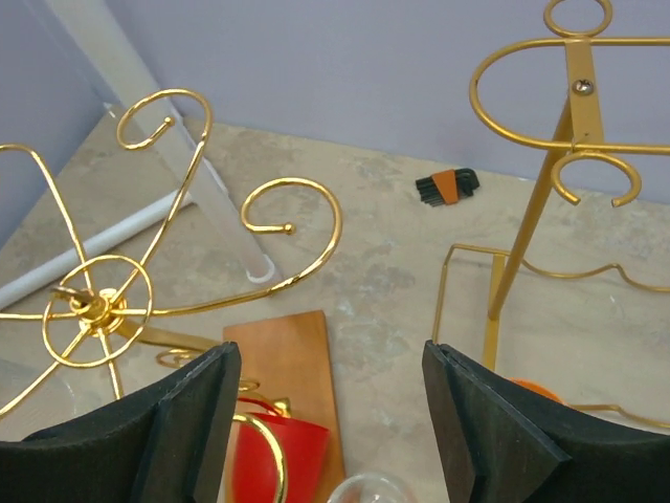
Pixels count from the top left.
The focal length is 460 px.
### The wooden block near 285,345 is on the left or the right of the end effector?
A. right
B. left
B

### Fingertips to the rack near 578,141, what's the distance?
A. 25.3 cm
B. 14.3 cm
B

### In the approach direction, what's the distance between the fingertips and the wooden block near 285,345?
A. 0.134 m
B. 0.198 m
B

